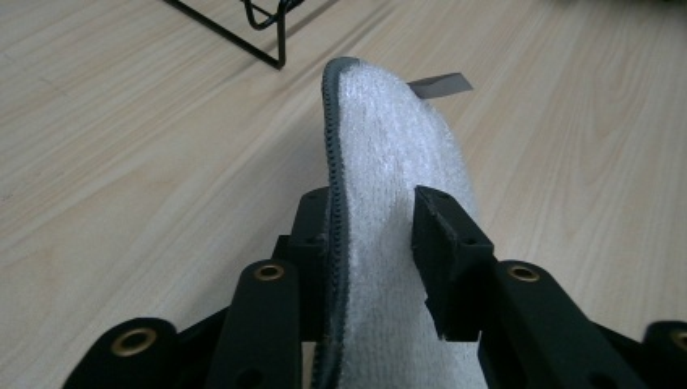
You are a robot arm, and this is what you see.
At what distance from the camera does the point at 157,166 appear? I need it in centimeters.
16.5

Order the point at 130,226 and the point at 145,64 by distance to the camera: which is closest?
point at 130,226

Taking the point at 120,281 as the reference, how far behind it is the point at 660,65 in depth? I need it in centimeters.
12.9

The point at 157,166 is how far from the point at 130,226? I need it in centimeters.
3.1

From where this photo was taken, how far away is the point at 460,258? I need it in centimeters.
7.4

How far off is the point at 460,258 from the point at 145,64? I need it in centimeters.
20.0

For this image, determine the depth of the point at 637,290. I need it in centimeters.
16.8

